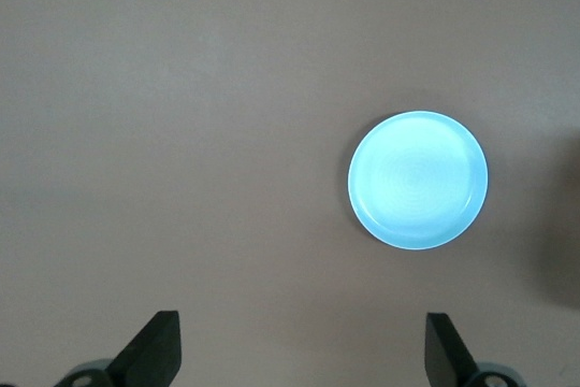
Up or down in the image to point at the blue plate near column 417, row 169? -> up
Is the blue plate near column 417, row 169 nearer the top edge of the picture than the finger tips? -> yes
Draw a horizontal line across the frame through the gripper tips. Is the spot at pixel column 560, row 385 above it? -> no
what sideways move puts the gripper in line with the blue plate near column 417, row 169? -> right: 12.8 centimetres
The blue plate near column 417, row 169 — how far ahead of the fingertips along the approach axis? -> 40.1 centimetres
